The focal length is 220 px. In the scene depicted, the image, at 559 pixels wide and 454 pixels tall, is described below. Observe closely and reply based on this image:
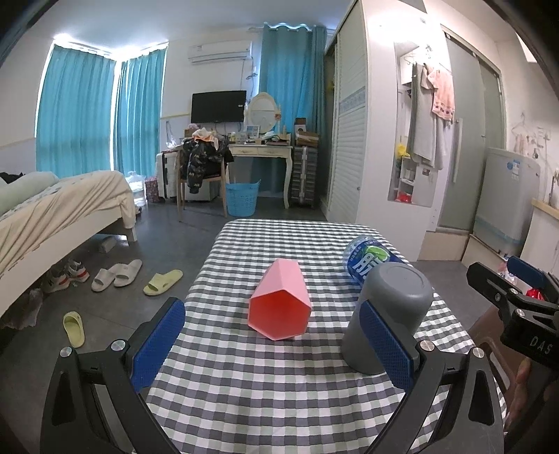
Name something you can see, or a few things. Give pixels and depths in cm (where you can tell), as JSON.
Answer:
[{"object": "wardrobe", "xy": [353, 140], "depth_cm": 134.8}, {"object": "grey cup", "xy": [401, 292], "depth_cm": 13.7}, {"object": "pink hexagonal cup", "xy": [280, 304], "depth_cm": 20.4}, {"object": "bed", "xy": [59, 213]}, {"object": "checkered table", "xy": [266, 391], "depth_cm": 16.1}]

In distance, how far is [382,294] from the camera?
146 mm

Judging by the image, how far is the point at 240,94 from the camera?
2.291m

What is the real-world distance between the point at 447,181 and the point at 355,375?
1683 mm

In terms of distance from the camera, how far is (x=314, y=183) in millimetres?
2355

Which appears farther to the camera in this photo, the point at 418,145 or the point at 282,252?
the point at 418,145

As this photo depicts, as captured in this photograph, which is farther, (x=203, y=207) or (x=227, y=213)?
(x=203, y=207)

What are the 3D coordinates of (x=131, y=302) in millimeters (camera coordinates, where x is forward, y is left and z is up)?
(901, 722, -329)

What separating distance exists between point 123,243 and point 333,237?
1.698 meters

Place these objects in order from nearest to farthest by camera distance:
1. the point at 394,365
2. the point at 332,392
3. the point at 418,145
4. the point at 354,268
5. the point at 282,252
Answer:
the point at 394,365 → the point at 332,392 → the point at 354,268 → the point at 282,252 → the point at 418,145

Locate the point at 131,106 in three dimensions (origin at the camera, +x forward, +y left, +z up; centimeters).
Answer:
(245.0, 228.8, 215.1)

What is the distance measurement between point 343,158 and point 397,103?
0.715m

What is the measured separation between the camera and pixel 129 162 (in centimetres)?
283.0

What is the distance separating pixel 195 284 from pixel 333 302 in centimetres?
20.2

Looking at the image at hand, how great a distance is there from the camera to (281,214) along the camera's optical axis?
2.256m

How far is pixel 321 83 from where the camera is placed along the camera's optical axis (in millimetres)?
2145

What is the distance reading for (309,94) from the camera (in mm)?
2282

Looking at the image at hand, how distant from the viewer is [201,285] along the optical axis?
0.994 ft
